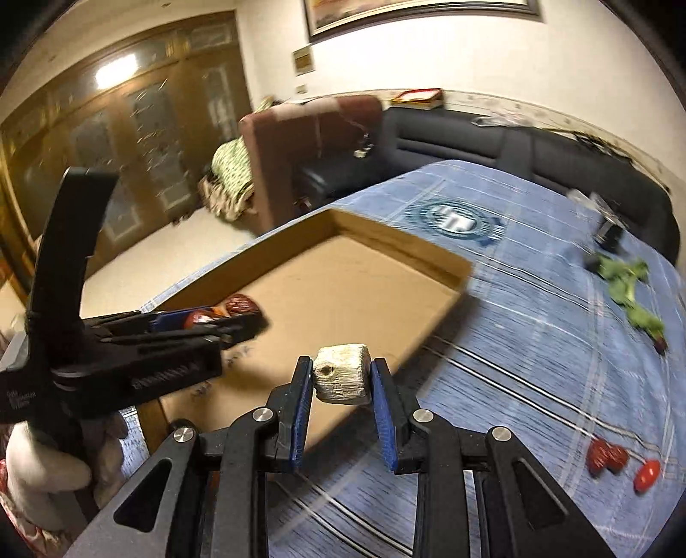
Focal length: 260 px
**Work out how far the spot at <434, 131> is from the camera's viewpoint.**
1162 millimeters

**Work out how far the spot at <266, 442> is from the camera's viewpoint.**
69 millimeters

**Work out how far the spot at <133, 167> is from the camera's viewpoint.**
2053 millimeters

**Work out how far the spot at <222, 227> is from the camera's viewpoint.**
2253 millimeters

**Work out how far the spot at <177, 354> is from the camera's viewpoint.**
93 millimeters

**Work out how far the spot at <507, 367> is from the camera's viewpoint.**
182 millimeters

